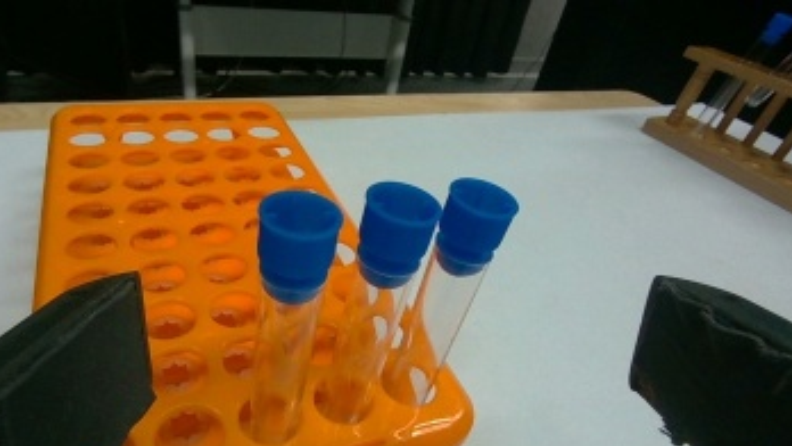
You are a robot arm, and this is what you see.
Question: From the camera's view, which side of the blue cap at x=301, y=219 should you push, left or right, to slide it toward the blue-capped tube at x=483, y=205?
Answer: Left.

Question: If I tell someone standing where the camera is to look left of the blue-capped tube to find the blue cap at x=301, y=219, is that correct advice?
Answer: Yes.

